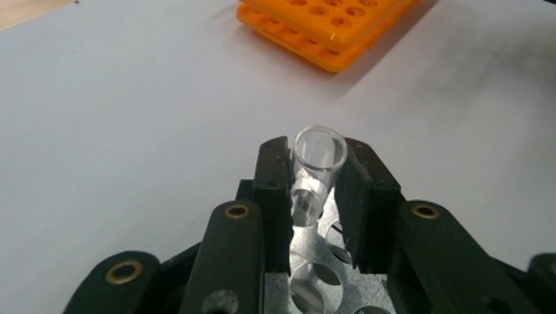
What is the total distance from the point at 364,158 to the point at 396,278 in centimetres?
3.4

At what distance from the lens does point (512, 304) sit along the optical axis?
1.85 inches

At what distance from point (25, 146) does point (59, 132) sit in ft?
0.076

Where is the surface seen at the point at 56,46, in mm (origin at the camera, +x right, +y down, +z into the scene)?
(-203, -101, 286)

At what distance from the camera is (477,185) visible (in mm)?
227

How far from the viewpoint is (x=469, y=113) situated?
0.884 feet

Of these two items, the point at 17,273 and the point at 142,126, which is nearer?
the point at 17,273

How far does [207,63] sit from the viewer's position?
28.5 centimetres

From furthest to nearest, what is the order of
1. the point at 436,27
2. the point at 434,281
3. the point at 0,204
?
the point at 436,27 > the point at 0,204 > the point at 434,281

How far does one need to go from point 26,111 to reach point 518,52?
465 millimetres

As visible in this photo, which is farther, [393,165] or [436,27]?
[436,27]

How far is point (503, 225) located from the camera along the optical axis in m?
0.210

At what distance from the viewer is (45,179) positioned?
20.8cm

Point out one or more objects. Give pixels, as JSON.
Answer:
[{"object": "clear glass tube", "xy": [317, 171]}]

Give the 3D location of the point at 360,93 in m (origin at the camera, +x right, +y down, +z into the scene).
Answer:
(0.073, -0.056, 0.276)

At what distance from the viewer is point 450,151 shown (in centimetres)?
24.4

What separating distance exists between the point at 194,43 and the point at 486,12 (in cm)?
34.6

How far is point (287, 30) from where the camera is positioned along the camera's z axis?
283 mm
